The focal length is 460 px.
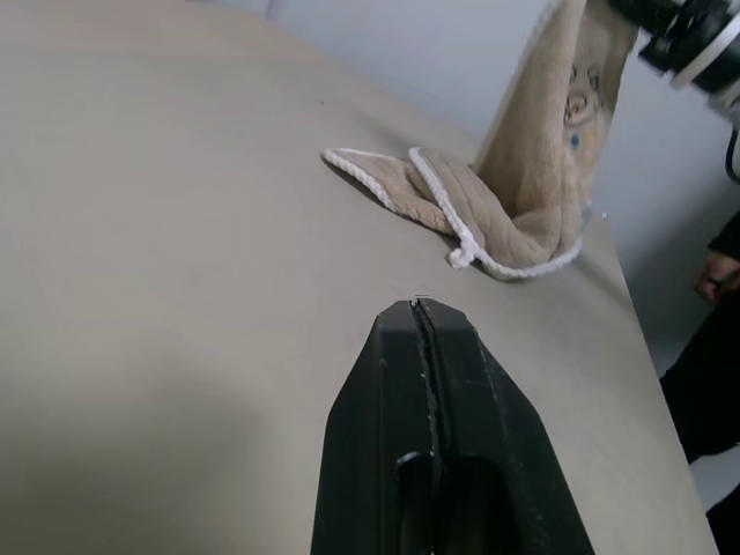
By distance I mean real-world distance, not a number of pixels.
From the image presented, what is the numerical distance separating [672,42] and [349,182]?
11.21 inches

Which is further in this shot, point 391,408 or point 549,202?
point 549,202

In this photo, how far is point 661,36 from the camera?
36.5 cm

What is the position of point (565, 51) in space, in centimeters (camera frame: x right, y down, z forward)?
(15.9, -18.6, 36.2)

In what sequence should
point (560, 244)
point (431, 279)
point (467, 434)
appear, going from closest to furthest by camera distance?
point (467, 434), point (431, 279), point (560, 244)

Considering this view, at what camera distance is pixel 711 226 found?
0.879m

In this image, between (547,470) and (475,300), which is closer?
(547,470)

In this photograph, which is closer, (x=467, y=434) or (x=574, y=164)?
(x=467, y=434)

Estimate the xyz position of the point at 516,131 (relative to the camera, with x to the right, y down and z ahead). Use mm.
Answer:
(128, -130, 393)

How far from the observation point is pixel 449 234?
38.8 centimetres

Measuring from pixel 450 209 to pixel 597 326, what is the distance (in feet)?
0.533

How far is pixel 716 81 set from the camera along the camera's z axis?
1.181 feet

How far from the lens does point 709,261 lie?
849 mm

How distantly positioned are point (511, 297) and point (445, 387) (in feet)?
0.985

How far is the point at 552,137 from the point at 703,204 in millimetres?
698

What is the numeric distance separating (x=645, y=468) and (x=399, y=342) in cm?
26.4

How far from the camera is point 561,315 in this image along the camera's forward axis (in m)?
0.367

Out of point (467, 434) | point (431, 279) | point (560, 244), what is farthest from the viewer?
point (560, 244)

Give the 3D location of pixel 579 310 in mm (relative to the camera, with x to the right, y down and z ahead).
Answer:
(184, 26, 395)

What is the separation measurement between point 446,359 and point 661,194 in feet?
3.276

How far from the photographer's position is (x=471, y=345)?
0.241 ft

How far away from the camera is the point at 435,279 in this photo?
1.035 feet

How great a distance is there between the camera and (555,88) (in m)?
0.369
